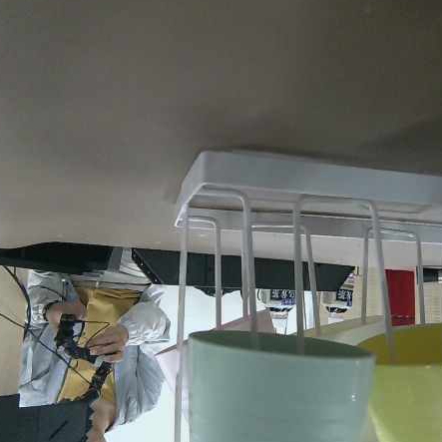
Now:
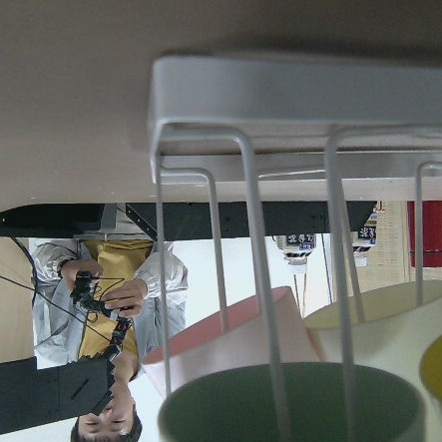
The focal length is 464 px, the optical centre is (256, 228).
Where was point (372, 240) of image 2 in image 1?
[349, 303]
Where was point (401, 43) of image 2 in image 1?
[335, 153]
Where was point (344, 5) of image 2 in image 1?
[301, 136]
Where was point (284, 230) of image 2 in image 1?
[270, 284]
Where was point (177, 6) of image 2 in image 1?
[219, 131]
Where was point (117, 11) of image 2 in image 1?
[190, 130]
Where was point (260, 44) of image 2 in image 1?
[259, 148]
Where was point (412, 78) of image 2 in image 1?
[344, 172]
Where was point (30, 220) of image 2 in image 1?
[48, 255]
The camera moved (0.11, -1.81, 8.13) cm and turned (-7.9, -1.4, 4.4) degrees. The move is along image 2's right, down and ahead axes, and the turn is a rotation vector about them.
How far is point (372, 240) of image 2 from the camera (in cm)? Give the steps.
Match in image 1: (349, 303)
Lens distortion: small
Without the rotation = (349, 303) rotated by (7.9, 1.4, -4.4) degrees = (363, 231)
Shift in x = 363 − 372 = -9 px, too small to triangulate
Estimated depth ≈ 86.8 cm
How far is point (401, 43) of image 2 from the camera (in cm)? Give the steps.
Match in image 1: (335, 153)
Lens distortion: small
Without the rotation = (335, 153) rotated by (7.9, 1.4, -4.4) degrees = (341, 78)
Shift in x = 341 − 401 = -60 px
Pixels from centre = 341 − 256 = 85 px
Depth = (focal length × move right − pixels from centre × move ahead) ÷ shift = (464 × 0.11 − 85 × 8.13) ÷ (-60) = (51.04 − 691.05) ÷ (-60) = -640.01 ÷ (-60) = 10.7 cm
